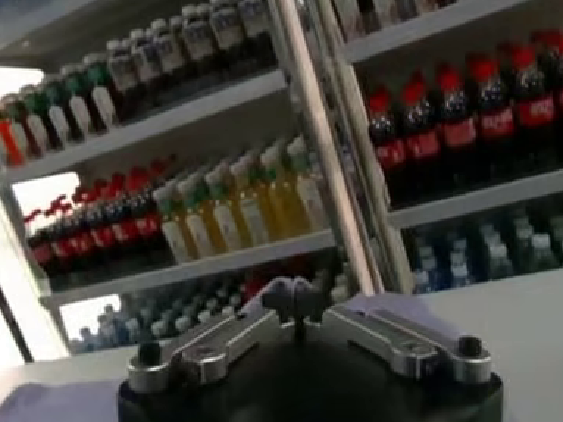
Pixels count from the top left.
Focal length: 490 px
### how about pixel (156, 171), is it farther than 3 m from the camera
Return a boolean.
false

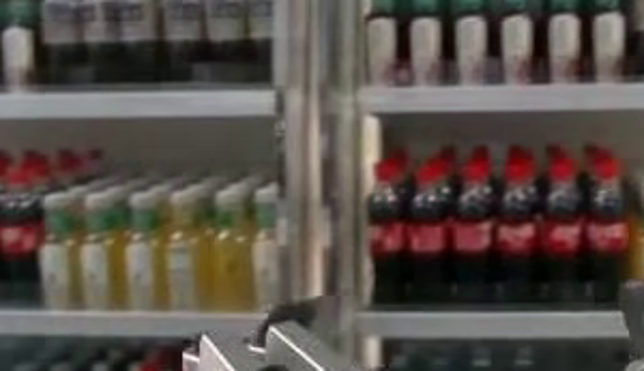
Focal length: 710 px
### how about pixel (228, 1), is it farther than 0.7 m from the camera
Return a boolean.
true

